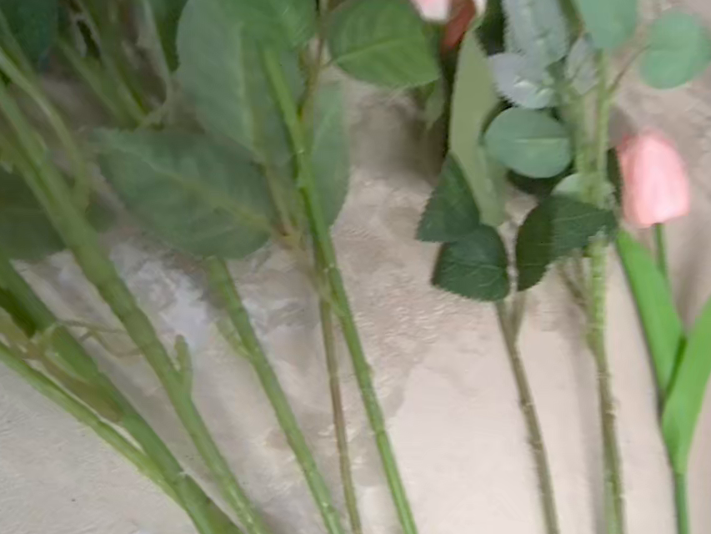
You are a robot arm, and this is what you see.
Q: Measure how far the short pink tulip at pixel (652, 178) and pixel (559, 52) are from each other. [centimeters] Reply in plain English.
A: From the short pink tulip at pixel (652, 178) to pixel (559, 52) it is 7.0 centimeters.
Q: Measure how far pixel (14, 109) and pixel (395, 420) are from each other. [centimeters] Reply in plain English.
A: From pixel (14, 109) to pixel (395, 420) it is 14.2 centimeters.
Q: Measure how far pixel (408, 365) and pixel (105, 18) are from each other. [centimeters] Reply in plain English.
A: From pixel (408, 365) to pixel (105, 18) it is 14.0 centimeters.
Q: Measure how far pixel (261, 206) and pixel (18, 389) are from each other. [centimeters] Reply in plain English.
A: From pixel (261, 206) to pixel (18, 389) it is 8.5 centimeters.
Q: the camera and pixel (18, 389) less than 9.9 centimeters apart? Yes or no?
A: no
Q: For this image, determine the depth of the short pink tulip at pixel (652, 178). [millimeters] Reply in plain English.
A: The short pink tulip at pixel (652, 178) lies at roughly 245 millimeters from the camera.
